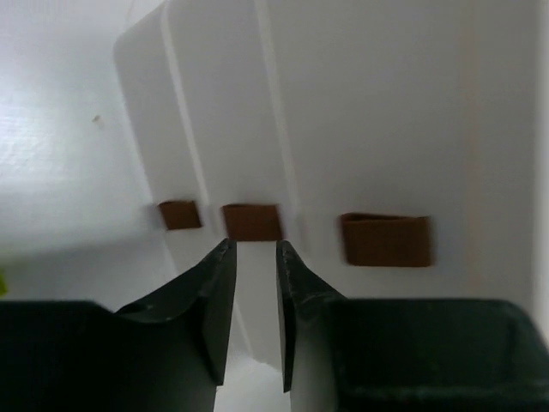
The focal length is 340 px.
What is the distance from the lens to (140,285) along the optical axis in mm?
268

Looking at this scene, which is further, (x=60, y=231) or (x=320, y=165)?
(x=60, y=231)

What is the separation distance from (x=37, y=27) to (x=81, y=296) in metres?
0.179

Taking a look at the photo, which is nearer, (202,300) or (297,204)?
(202,300)

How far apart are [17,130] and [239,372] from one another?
0.949 ft

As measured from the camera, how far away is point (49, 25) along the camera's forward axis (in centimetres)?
21.3

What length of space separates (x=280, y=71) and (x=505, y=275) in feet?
0.381

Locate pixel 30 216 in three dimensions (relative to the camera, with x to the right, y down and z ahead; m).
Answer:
(-0.152, 0.005, 0.213)

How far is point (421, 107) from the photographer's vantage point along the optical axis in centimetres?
11.1

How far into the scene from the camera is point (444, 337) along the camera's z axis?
0.104ft

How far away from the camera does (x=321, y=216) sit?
156mm

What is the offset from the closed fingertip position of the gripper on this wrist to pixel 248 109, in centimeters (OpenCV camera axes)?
(-0.4, -6.5, 1.4)

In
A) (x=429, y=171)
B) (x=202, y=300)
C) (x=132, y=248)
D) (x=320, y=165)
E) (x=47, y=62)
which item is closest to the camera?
(x=202, y=300)

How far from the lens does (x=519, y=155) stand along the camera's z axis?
0.099 meters

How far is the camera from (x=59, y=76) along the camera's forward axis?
219mm

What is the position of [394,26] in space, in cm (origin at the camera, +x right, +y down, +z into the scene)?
(4.1, -6.0, 10.9)

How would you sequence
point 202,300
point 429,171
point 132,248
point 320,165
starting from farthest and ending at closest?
point 132,248
point 320,165
point 429,171
point 202,300

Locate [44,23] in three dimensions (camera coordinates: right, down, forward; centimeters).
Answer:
(-14.2, -11.7, 21.1)

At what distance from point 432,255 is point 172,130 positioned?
16.4 cm

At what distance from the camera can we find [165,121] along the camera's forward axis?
0.215m

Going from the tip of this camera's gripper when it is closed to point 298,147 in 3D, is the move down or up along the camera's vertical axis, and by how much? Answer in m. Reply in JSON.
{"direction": "up", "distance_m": 0.044}

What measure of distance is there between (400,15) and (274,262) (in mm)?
129

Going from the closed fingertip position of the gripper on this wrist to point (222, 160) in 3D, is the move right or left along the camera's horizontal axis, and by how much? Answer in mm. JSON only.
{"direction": "left", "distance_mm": 20}

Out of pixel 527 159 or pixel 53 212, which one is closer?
pixel 527 159

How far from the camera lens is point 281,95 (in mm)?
148

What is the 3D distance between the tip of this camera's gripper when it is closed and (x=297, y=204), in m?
0.030

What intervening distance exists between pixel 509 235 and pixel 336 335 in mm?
101
